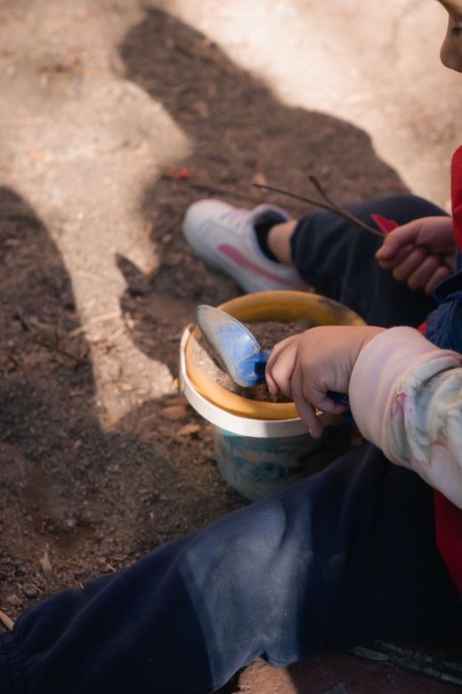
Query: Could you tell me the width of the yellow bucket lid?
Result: roughly 0.15 m
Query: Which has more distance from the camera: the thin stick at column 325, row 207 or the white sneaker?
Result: the white sneaker
